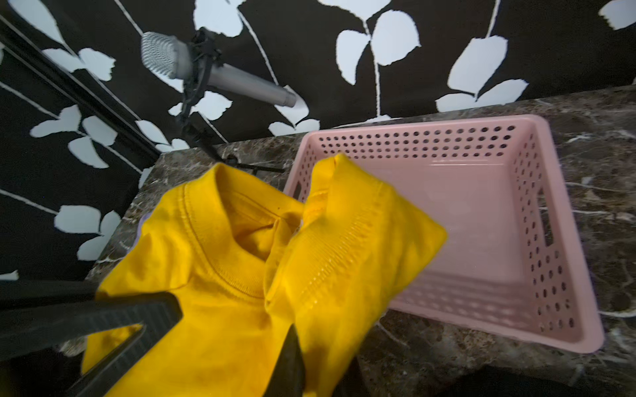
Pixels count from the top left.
Q1. Range to the small tripod at (192, 65)? In cm, please. Digits only.
A1. 30.4

Q2. Estimate the camera's range to the basket at (482, 212). In cm, please. Digits only.
A2. 31.6

Q3. So is the point at (224, 318) further from the camera than 23 cm, would you say?
A3. no

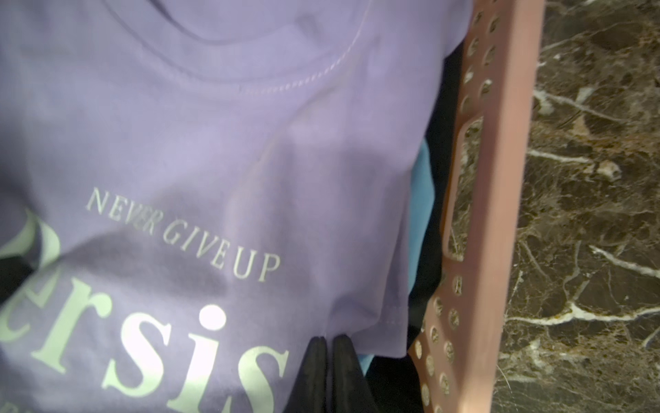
Q4. Range to the point at (573, 210)? In cm, please. Digits only.
A4. 17.3

Q5. Estimate the camera's range to the point at (79, 343). In cm, please. Digits only.
A5. 9.9

Q6. So is the point at (557, 14) further from the camera than 43 cm, would you say?
A6. no

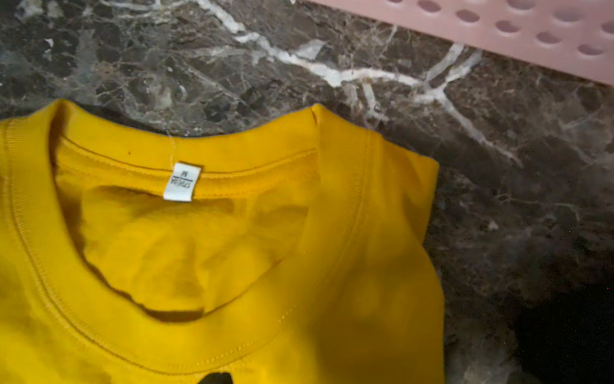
Q7. Range to the yellow shirt at (149, 301)? In cm, please. Digits only.
A7. 15.9

Q8. Estimate the camera's range to the point at (196, 106). In cm, please. Digits only.
A8. 17.2

Q9. So is the point at (405, 212) further from the camera than 30 cm, would you say?
A9. no

